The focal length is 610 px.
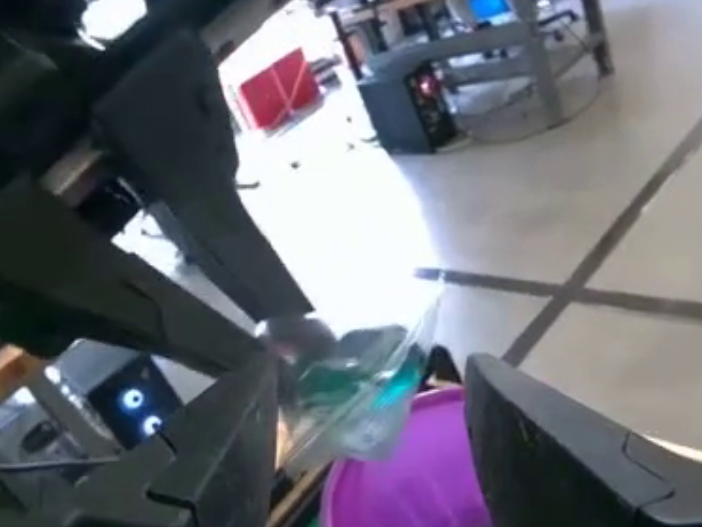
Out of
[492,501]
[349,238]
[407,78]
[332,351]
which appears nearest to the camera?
[492,501]

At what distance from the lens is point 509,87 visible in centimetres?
395.4

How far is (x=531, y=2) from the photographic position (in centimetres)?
330.9

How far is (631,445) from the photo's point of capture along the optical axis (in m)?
0.072

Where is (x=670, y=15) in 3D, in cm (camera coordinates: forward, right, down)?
(399.2, 202.6, -156.7)

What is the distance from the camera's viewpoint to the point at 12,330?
0.128m

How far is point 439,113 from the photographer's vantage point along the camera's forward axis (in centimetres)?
380.6

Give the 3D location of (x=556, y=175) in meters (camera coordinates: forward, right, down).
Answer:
(2.883, 0.945, -0.403)

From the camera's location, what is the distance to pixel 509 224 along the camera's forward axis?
2.701m

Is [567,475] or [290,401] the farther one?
[290,401]

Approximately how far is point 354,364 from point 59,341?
0.075 m

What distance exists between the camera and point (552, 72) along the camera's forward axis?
3.411 meters

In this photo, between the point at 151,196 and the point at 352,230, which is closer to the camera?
the point at 151,196

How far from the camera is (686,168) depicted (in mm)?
2474

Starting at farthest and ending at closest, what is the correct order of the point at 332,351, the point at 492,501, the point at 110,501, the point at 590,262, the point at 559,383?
the point at 590,262 > the point at 559,383 > the point at 332,351 > the point at 492,501 > the point at 110,501

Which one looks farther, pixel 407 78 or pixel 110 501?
pixel 407 78

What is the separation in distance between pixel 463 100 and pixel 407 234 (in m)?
1.524

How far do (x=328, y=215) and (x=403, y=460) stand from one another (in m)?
3.283

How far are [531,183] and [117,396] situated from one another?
204.6 cm

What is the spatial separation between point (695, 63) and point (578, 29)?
31.59 inches

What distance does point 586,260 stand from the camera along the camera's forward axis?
7.371 feet

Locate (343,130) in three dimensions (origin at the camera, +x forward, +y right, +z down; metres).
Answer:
(4.589, -0.060, -0.979)
